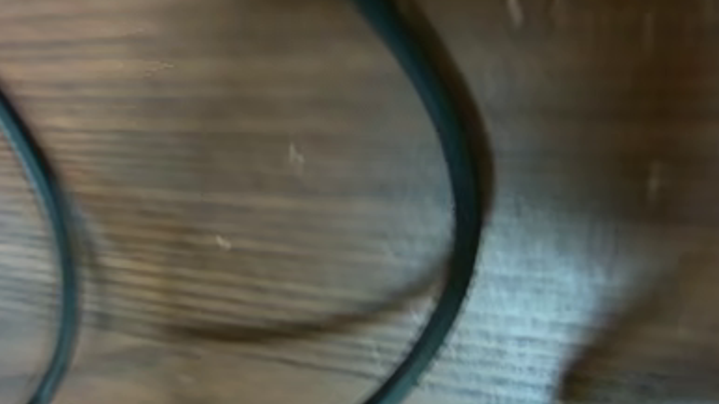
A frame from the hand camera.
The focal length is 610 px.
In this image, the depth of the spot at pixel (569, 53) is roughly 7.9cm.
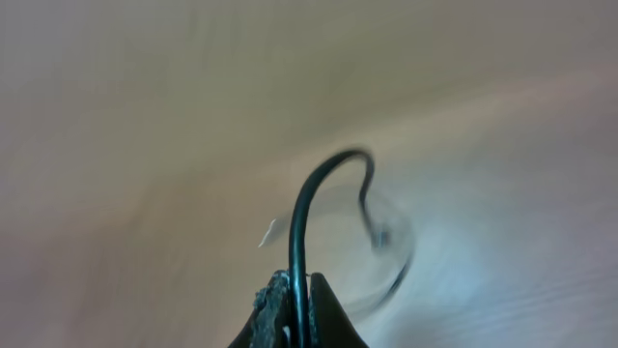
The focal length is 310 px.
In this image, the depth of the spot at pixel (382, 54) is roughly 38.3cm.
